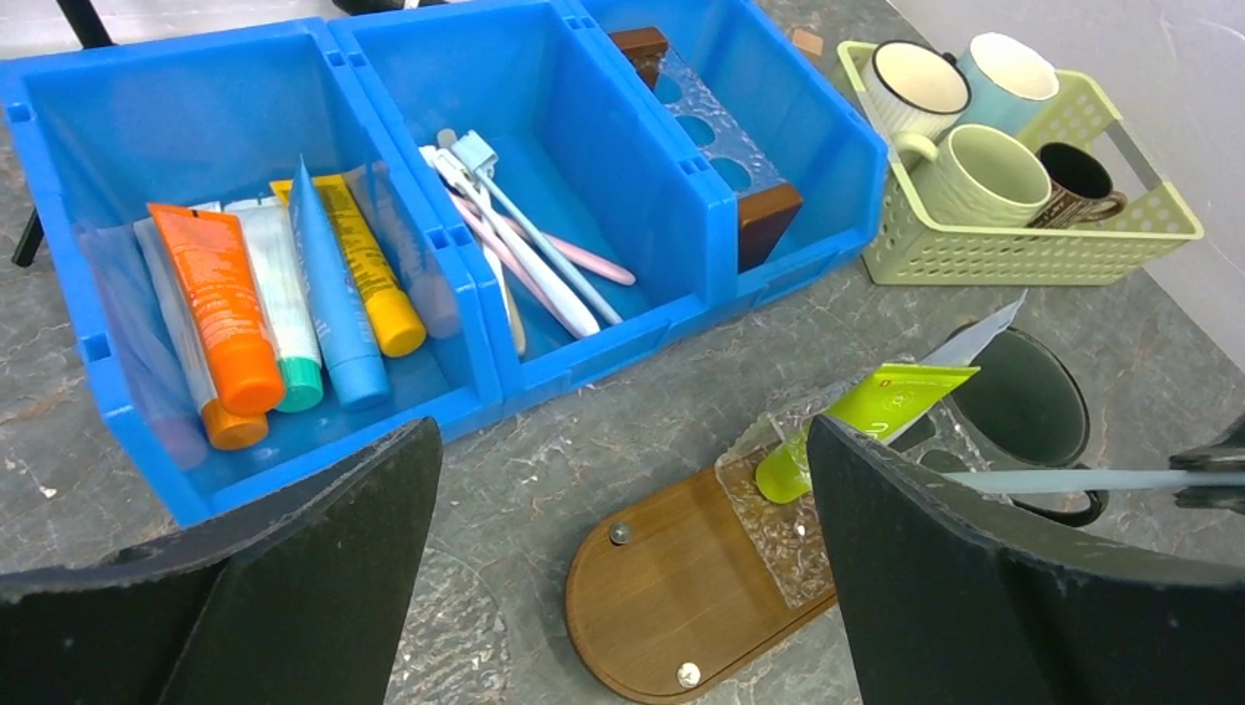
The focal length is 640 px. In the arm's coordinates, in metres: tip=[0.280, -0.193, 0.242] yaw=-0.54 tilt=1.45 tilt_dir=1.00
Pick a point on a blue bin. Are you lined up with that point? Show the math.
Blue bin: pixel (175, 121)
Going straight down, the gripper lands at: (531, 612)
Gap right in the image ≈ -0.222 m
Gap up in the image ≈ 0.231 m
Image right, in the arm's axes = (cos(yaw), sin(yaw)) = (cos(-0.54), sin(-0.54)) = (0.858, -0.514)
Image up, in the arm's axes = (-sin(yaw), cos(yaw)) = (0.514, 0.858)
Move = gap right · image right + gap up · image up = -0.222 · (0.858, -0.514) + 0.231 · (0.514, 0.858) = (-0.072, 0.312) m
New position = tip + move = (0.280, -0.193) + (-0.072, 0.312) = (0.208, 0.119) m
Length of the move = √((-0.072)² + 0.312²) = 0.320 m
Lined up (within 0.02 m)? 0.320 ≥ 0.02, so no
